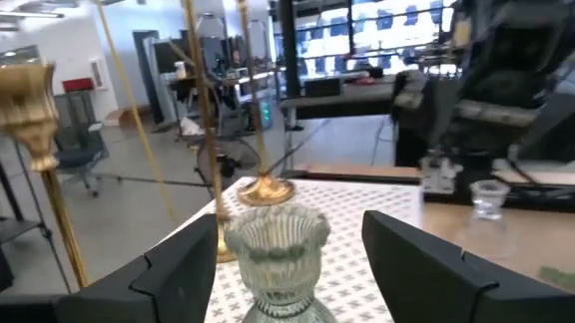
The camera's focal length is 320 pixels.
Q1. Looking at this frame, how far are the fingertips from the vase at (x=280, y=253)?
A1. Approximately 2.6 cm

